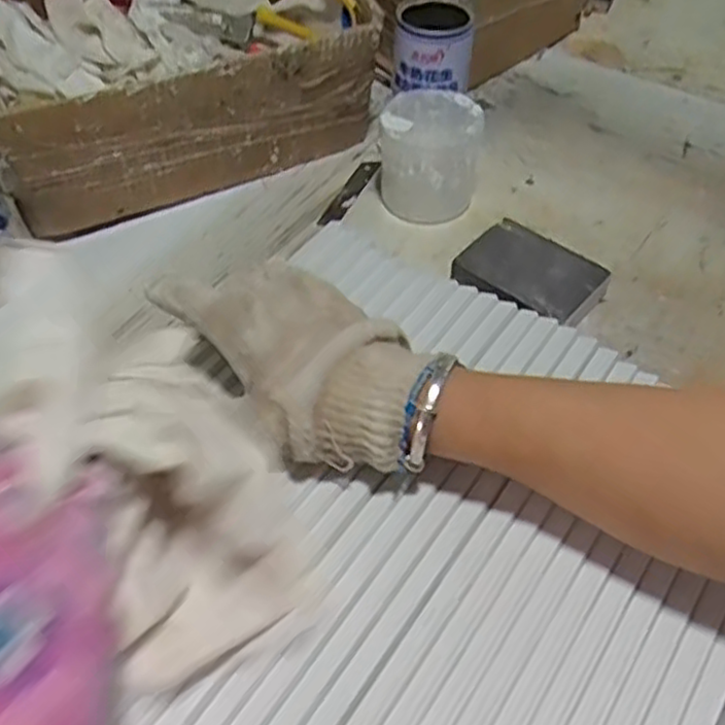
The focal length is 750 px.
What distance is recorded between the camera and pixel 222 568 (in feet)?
1.18

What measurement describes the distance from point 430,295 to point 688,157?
13.61 inches

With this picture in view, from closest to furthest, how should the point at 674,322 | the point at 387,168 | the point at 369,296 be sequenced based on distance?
the point at 369,296
the point at 674,322
the point at 387,168

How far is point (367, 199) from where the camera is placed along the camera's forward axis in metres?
0.65

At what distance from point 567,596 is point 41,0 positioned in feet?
2.13

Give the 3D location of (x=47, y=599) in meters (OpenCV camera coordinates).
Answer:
(-0.114, 0.086, 0.272)

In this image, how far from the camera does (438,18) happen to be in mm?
633

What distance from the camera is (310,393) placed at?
0.37 m

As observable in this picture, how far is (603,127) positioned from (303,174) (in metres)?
0.29

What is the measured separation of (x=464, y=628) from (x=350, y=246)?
262 mm

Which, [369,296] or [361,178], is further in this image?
[361,178]

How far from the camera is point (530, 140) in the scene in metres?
0.70

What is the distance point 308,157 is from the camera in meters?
0.68

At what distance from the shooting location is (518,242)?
1.913 ft

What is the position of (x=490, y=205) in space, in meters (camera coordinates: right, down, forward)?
(0.110, -0.134, 0.644)

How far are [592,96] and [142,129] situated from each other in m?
0.44

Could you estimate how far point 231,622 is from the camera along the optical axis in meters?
0.35

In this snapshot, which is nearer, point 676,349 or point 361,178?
point 676,349

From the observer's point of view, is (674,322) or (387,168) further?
(387,168)

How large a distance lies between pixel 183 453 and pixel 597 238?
0.41 meters

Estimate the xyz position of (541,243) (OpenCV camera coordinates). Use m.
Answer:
(0.138, -0.092, 0.581)

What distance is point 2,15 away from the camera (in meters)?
0.65

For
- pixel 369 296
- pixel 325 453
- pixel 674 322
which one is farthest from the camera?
pixel 674 322
